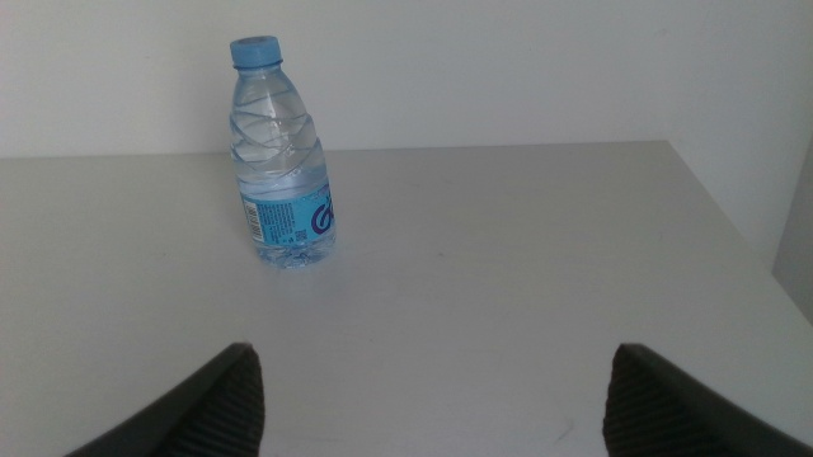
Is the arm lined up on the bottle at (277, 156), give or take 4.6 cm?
No

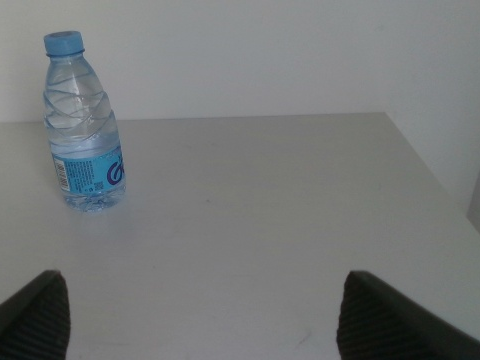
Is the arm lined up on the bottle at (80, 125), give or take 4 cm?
No

